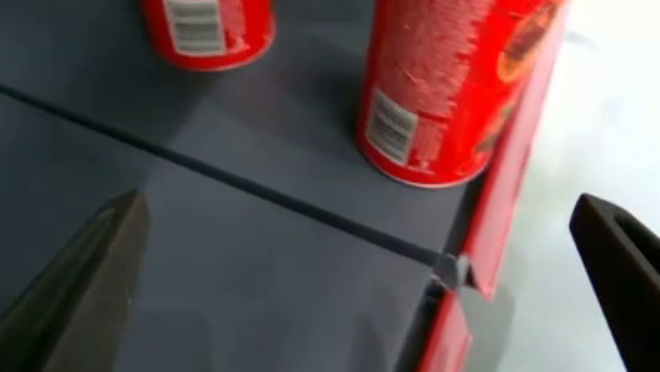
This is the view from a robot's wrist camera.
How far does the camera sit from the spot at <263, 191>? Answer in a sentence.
Along the camera's viewing axis, the spot at <263, 191> is 25.1 cm out.
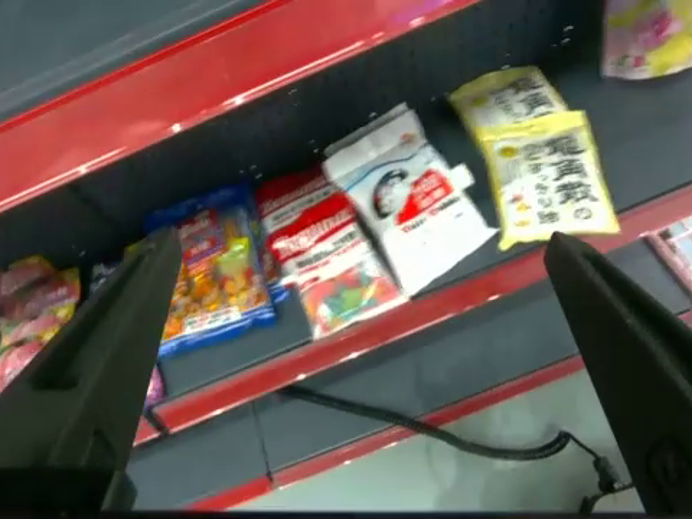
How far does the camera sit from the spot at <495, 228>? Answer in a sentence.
Along the camera's viewing axis, the spot at <495, 228> is 60.2 cm out.
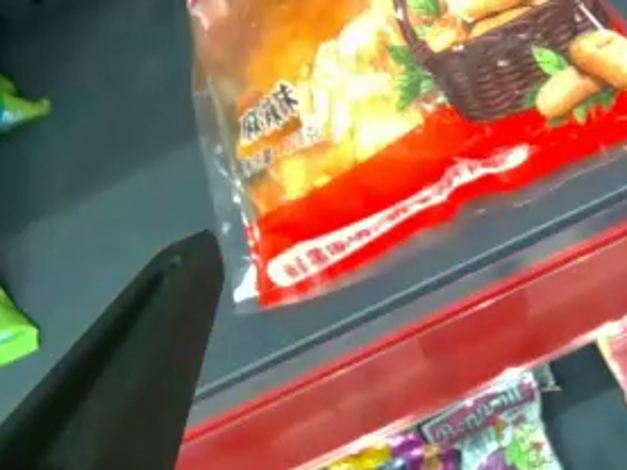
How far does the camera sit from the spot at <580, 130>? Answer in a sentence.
Along the camera's viewing axis, the spot at <580, 130> is 25.4 cm out.
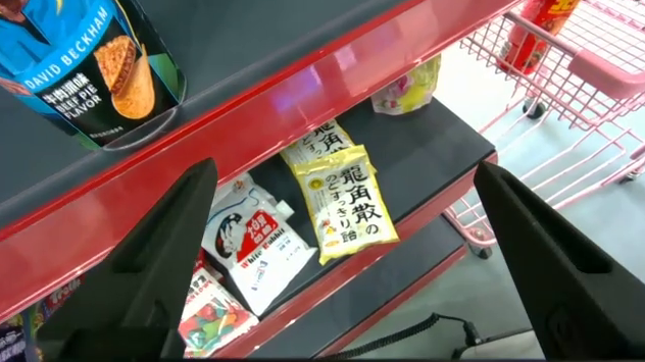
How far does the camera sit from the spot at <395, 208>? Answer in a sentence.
Along the camera's viewing axis, the spot at <395, 208> is 58.2 cm out.
